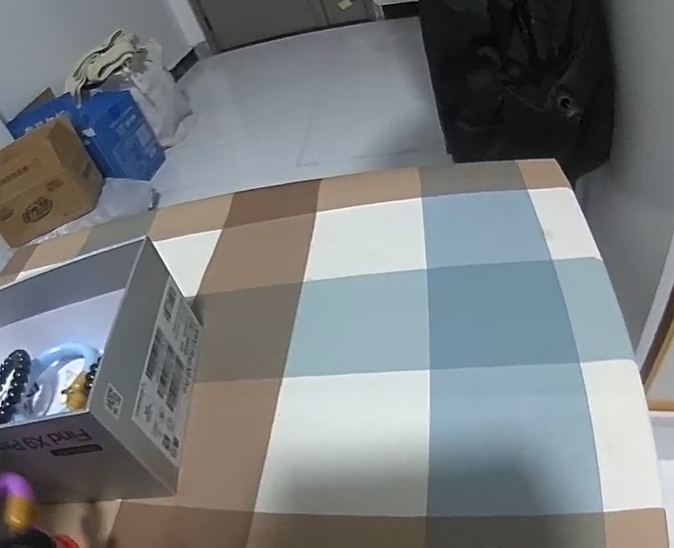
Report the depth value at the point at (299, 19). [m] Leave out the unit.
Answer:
2.257
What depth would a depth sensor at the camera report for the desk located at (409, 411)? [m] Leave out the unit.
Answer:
0.185
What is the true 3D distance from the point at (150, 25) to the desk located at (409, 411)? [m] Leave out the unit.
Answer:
2.330
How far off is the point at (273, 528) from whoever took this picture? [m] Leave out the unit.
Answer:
0.159
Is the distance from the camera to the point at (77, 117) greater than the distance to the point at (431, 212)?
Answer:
yep
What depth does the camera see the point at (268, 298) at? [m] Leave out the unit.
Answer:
0.254
